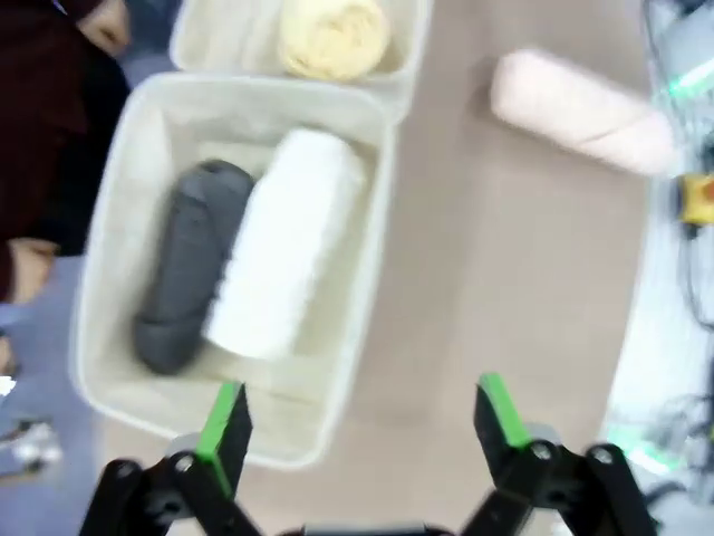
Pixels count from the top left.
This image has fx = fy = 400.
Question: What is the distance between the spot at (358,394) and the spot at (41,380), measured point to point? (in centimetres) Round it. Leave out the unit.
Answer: 149

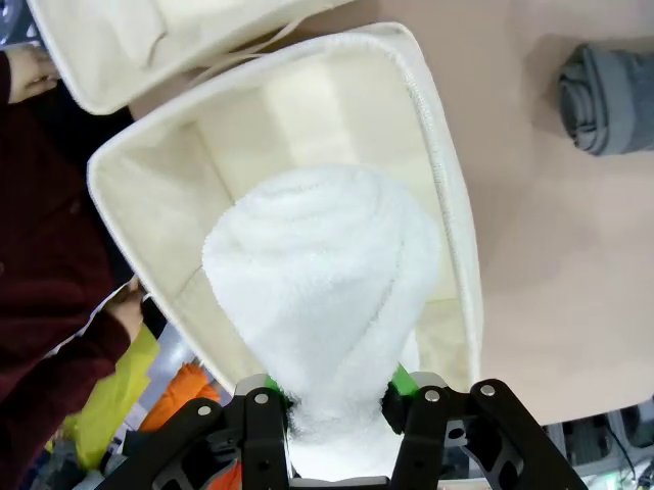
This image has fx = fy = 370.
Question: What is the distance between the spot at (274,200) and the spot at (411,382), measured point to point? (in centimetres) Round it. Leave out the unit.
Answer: 7

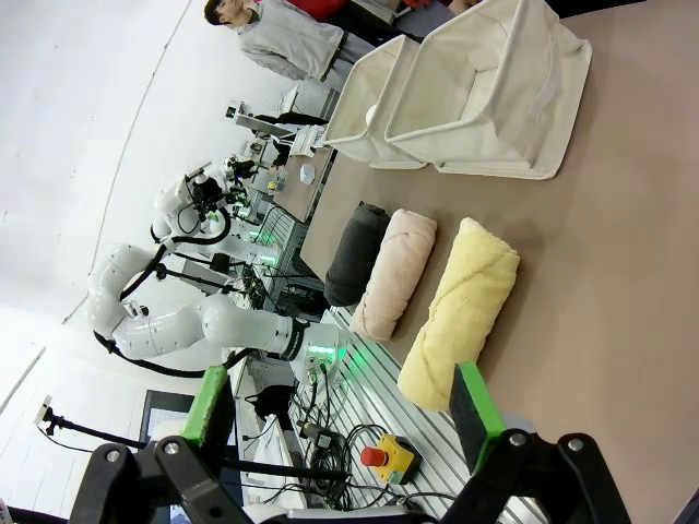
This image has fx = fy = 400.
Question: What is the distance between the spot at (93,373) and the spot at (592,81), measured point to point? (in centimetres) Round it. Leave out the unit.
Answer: 455

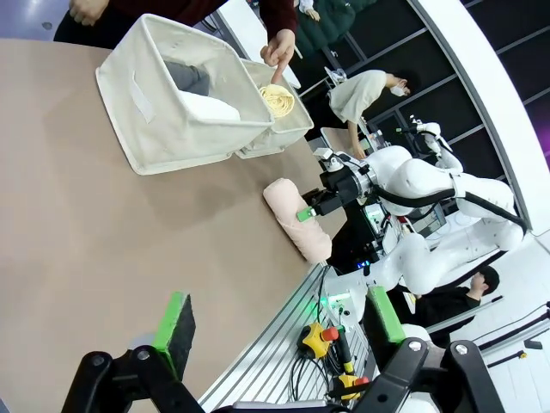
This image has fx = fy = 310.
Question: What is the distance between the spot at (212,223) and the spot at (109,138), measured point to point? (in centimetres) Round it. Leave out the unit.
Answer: 23

